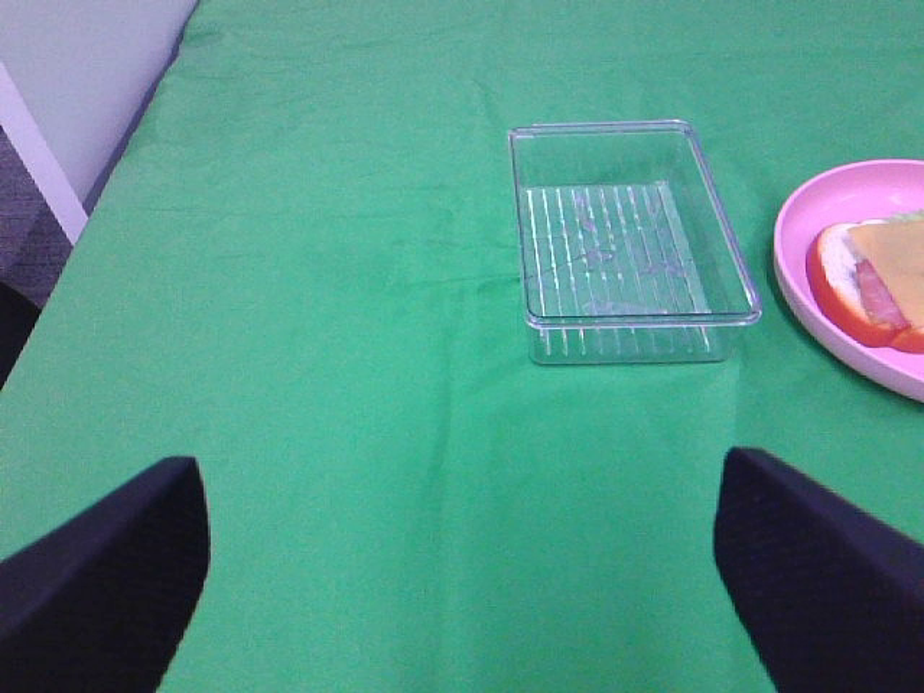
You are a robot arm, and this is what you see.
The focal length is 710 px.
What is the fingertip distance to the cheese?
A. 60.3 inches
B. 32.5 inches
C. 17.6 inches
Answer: C.
